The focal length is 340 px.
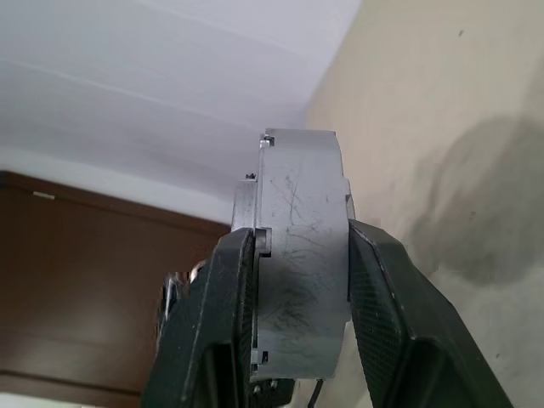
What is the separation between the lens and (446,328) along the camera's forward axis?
0.06 meters

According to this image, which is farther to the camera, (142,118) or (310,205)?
(142,118)

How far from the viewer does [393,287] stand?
0.219 ft

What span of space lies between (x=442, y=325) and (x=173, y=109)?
0.94 metres

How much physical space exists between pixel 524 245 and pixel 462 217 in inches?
1.96

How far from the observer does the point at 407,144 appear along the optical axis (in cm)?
30.8

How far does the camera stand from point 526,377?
0.15 m

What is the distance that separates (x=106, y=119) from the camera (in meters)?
0.96

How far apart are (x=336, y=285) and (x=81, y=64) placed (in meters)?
0.96

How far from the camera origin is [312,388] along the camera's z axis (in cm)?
38.1

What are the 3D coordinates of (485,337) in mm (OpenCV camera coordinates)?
(113, 69, 172)

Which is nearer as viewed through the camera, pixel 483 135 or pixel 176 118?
pixel 483 135

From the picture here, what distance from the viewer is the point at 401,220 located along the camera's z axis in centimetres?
28.3

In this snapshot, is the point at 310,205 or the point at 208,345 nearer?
the point at 208,345

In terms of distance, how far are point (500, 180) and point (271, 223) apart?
0.539ft

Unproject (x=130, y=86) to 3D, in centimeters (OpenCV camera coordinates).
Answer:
(-36.2, -30.7, 86.6)

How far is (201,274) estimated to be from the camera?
0.238 feet

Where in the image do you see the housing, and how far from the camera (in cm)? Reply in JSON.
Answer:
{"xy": [302, 256], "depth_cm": 9.1}
